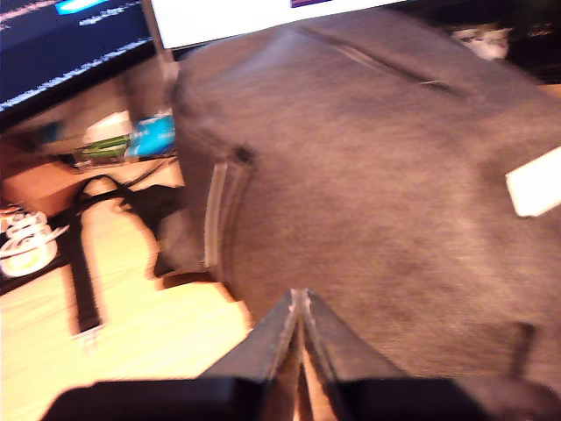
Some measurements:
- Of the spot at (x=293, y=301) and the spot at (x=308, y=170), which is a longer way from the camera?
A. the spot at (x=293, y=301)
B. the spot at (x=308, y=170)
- B
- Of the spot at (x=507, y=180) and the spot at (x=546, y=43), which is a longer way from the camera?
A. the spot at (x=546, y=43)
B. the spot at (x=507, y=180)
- A
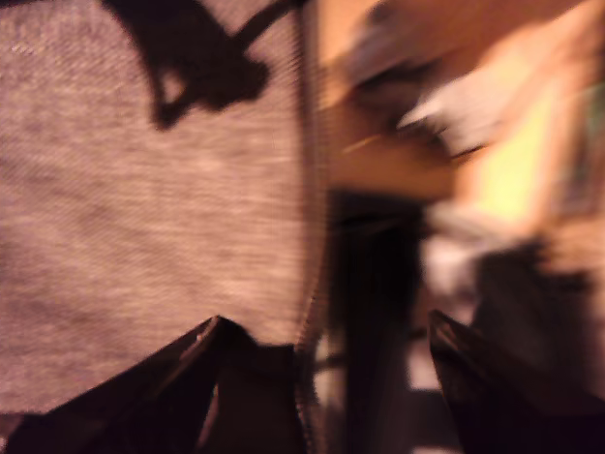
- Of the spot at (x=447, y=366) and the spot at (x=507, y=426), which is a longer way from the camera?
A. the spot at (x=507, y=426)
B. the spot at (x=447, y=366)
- B
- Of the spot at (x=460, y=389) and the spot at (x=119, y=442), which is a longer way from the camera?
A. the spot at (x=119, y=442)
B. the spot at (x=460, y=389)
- B
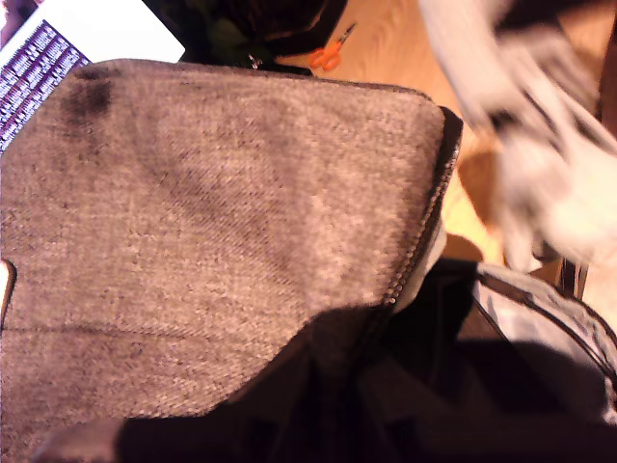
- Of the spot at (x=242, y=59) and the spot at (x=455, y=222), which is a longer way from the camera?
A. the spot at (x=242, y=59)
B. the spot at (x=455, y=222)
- A
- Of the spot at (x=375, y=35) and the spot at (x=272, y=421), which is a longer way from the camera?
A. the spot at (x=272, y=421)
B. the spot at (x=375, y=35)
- B
